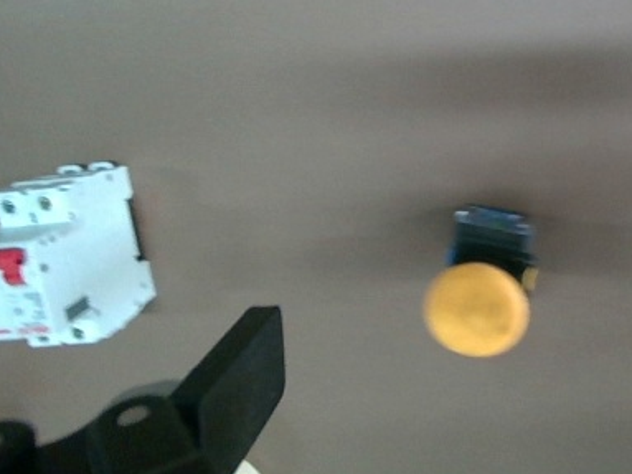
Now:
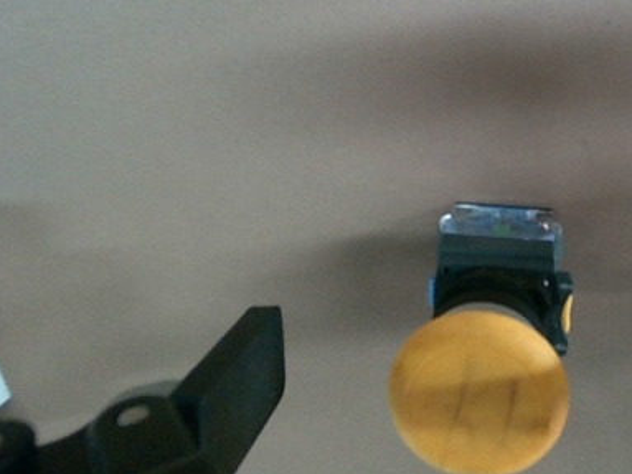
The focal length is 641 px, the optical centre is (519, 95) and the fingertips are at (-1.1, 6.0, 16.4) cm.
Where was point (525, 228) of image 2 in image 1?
[509, 226]
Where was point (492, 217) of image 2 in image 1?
[490, 216]
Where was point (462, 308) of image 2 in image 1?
[468, 264]
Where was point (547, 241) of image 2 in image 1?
[522, 235]
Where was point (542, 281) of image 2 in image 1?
[517, 257]
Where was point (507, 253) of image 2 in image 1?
[497, 238]
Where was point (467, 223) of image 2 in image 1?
[475, 218]
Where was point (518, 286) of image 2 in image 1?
[503, 257]
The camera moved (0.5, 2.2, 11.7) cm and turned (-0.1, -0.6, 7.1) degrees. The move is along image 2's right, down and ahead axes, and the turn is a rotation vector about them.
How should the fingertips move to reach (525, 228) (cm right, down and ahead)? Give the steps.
In image 1: (509, 226)
Lens distortion: small
With the camera's turn undone = (509, 226) rotated by (0.1, 0.6, -7.1) degrees = (532, 225)
Shift in x = 532 - 525 = 7 px, too small to triangulate
Estimated depth ~ 19.4 cm
Right of the camera = (x - centre x) * depth / focal length = (525 - 519) * 19.4 / 641 = 0.2 cm
Down from the camera = (y - centre y) * depth / focal length = (228 - 95) * 19.4 / 641 = 4.0 cm
From the fingertips = (right, down, depth) - fingertips = (0.2, 4.0, 19.4) - (-1.1, 6.0, 16.4) = (1.3, -2.0, 3.0) cm
Between the fingers? no
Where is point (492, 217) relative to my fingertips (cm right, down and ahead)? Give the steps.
In image 1: (490, 216)
Lens distortion: small
With the camera's turn undone = (490, 216) rotated by (0.1, 0.6, -7.1) degrees = (512, 217)
Shift in x = 512 - 492 = 20 px
Pixels from centre = 512 - 519 = -7 px
Depth = (focal length * move right - pixels from centre * move ahead) / shift = (641 * 0.5 - (-7) * 11.7) / 20 = (320.5 - (-81.9)) / 20 = 402.4 / 20 = 20.1 cm
Right of the camera = (x - centre x) * depth / focal length = (492 - 519) * 20.1 / 641 = -0.8 cm
Down from the camera = (y - centre y) * depth / focal length = (217 - 95) * 20.1 / 641 = 3.8 cm
From the fingertips = (right, down, depth) - fingertips = (-0.8, 3.8, 20.1) - (-1.1, 6.0, 16.4) = (0.3, -2.2, 3.7) cm
Between the fingers? no
